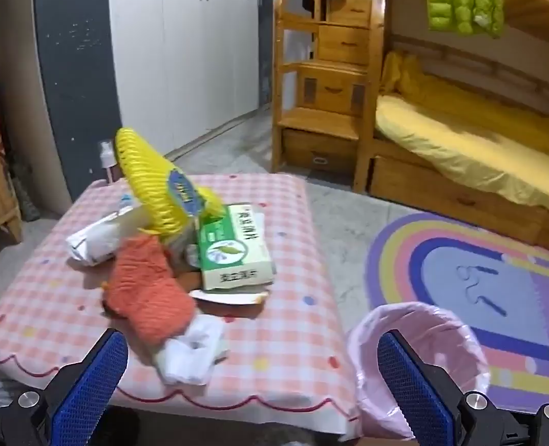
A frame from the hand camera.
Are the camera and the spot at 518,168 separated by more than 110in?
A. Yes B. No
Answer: B
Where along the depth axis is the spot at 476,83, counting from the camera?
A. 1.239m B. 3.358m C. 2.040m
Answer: C
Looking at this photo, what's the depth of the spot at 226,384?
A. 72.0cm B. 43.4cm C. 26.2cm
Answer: C
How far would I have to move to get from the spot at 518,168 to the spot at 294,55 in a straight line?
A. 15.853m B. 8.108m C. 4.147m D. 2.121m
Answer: D
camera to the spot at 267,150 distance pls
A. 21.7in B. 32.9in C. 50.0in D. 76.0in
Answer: D
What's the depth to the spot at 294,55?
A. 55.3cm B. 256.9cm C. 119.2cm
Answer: B
